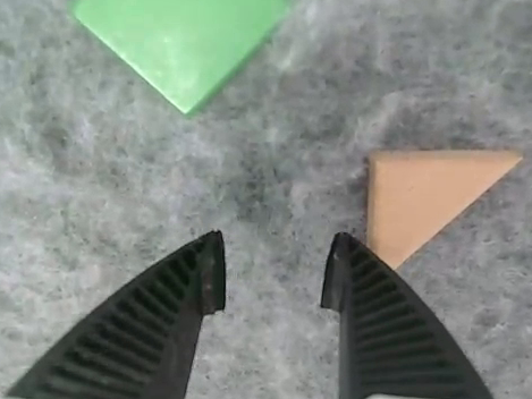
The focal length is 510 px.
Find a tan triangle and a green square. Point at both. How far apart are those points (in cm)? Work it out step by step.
Tan triangle: at (423, 196), depth ≈ 12.3 cm
Green square: at (179, 1), depth ≈ 10.8 cm
Gap in the image plane ≈ 7.0 cm
Depth gap = 12.3 - 10.8 = 1.5 cm
Total distance = sqrt(gap in the image plane^2 + depth gap^2) = sqrt(7.0^2 + 1.5^2) = 7.2 cm
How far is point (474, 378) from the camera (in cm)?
8.4
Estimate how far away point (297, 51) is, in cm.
12.1
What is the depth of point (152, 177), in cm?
13.0
